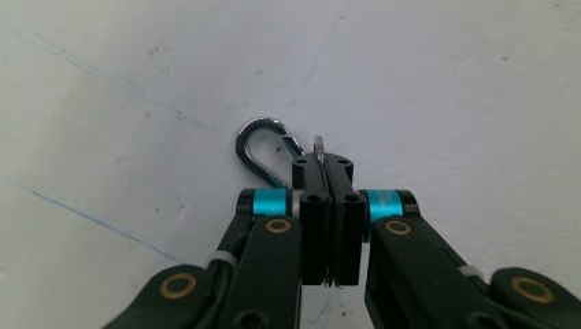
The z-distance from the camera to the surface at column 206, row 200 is 5 inches.
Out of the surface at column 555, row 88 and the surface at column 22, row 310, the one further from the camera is the surface at column 555, row 88.
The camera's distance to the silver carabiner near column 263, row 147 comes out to 5 inches.
